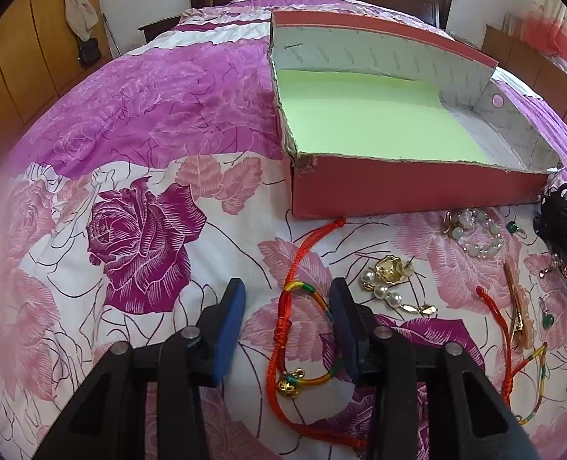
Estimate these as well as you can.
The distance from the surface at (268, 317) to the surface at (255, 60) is 0.30 m.
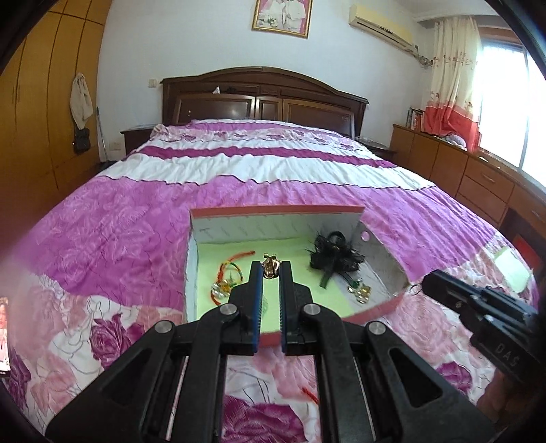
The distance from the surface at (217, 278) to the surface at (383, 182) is 0.74 m.
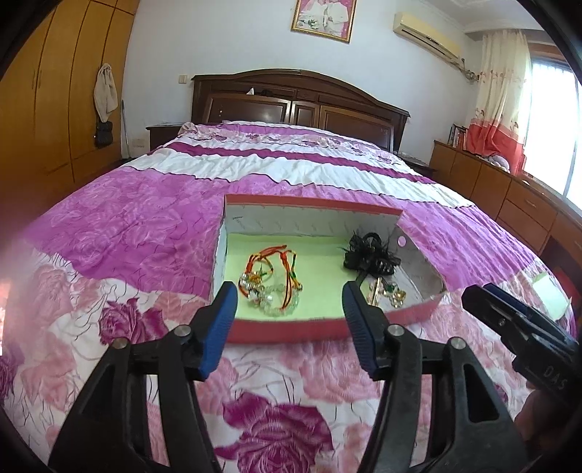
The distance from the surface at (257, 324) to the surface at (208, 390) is 0.07 m.
